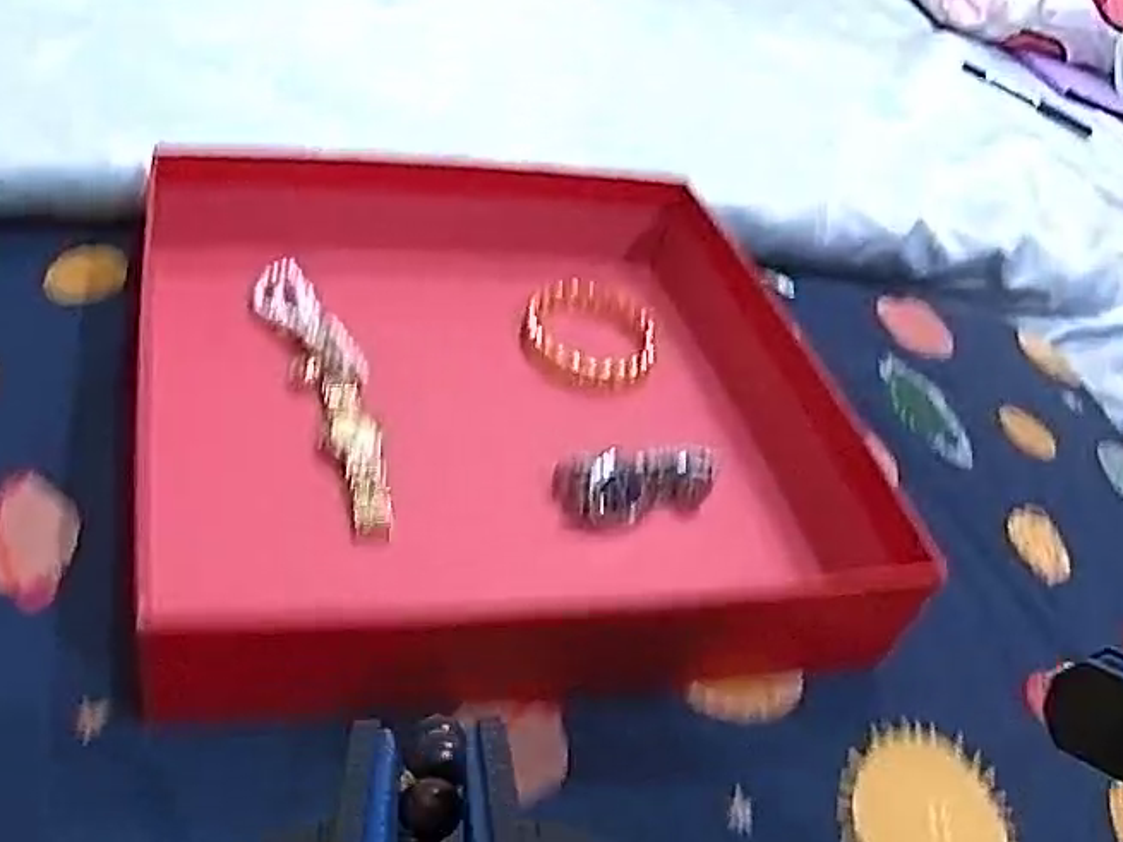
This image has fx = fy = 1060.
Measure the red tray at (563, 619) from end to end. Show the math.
Actual size ≈ 25.6 cm
Edges: (138, 436), (868, 436)
Apparent size = 868 − 138 = 730 px
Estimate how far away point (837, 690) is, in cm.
32.6
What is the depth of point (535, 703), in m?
0.30
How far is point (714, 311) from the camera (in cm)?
44.0
